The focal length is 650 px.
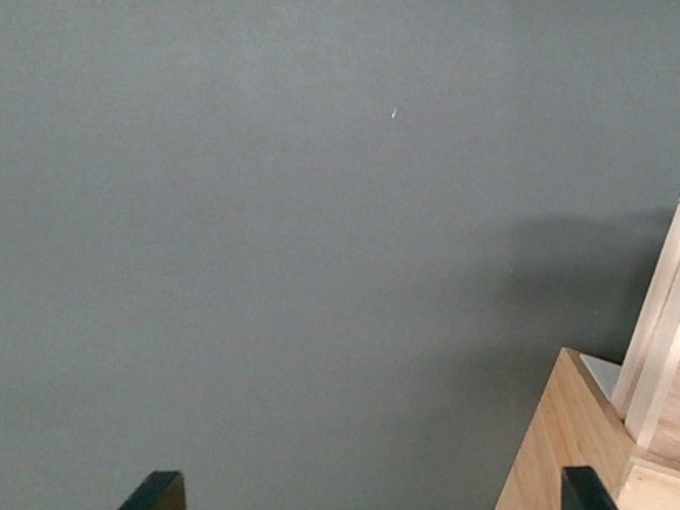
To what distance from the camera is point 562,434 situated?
0.487m

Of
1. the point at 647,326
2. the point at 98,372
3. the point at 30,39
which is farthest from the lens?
the point at 98,372

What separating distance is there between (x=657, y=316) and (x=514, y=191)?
0.171m

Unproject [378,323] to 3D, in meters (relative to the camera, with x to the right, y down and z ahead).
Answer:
(0.035, 0.062, 0.582)

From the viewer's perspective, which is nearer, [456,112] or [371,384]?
[456,112]

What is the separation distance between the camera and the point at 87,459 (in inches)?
25.67

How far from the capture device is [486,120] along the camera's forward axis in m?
0.531

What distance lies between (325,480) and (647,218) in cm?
38.6

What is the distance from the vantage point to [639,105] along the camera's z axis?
20.10 inches

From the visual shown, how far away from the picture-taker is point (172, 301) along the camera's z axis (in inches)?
23.80

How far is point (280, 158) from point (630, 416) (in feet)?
1.135

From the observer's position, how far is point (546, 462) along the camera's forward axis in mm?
504

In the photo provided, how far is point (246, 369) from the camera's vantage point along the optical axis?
0.609 meters

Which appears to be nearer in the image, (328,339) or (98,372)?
(328,339)

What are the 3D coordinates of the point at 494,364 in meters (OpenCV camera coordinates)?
(0.141, 0.100, 0.574)

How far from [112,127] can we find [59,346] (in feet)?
0.695

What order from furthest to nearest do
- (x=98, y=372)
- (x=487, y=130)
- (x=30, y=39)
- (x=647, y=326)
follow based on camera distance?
(x=98, y=372) > (x=30, y=39) > (x=487, y=130) > (x=647, y=326)

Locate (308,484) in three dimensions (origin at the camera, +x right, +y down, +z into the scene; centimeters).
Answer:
(-3.0, 22.2, 62.6)

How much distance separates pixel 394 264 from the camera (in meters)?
0.568

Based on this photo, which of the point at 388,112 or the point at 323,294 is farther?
the point at 323,294

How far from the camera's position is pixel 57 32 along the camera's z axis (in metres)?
0.567

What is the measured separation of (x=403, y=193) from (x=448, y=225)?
0.156 ft

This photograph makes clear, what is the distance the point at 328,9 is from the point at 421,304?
261 mm
